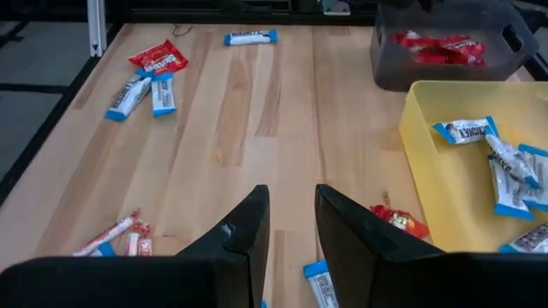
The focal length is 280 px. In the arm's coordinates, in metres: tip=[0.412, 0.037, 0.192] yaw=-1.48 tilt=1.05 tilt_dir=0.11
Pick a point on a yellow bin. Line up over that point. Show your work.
Yellow bin: at (463, 199)
Where the gripper would land: (291, 304)
Offset right in the picture ~ 0.201 m
Offset up in the picture ~ 0.105 m
Picture right, in the arm's axes = (cos(yaw), sin(yaw)) = (cos(-1.48), sin(-1.48)) = (0.091, -0.996)
Picture up, in the arm's axes = (-sin(yaw), cos(yaw)) = (0.996, 0.091)
Move = offset right * picture right + offset up * picture up = 0.201 * (0.091, -0.996) + 0.105 * (0.996, 0.091) = (0.123, -0.191) m
Goal = tip + move = (0.412, 0.037) + (0.123, -0.191) = (0.535, -0.154) m
Length of the move = sqrt(0.123**2 + (-0.191)**2) = 0.227 m
Already lined up (within 0.02 m)? 0.227 >= 0.02, so no
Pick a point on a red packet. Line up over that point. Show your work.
Red packet: at (396, 217)
Where the gripper would land: (291, 304)
Offset right in the picture ~ 0.111 m
Offset up in the picture ~ 0.076 m
Picture right, in the arm's axes = (cos(yaw), sin(yaw)) = (cos(-1.48), sin(-1.48)) = (0.091, -0.996)
Picture up, in the arm's axes = (-sin(yaw), cos(yaw)) = (0.996, 0.091)
Move = offset right * picture right + offset up * picture up = 0.111 * (0.091, -0.996) + 0.076 * (0.996, 0.091) = (0.086, -0.104) m
Goal = tip + move = (0.412, 0.037) + (0.086, -0.104) = (0.498, -0.067) m
Length of the move = sqrt(0.086**2 + (-0.104)**2) = 0.135 m
Already lined up (within 0.02 m)? 0.135 >= 0.02, so no
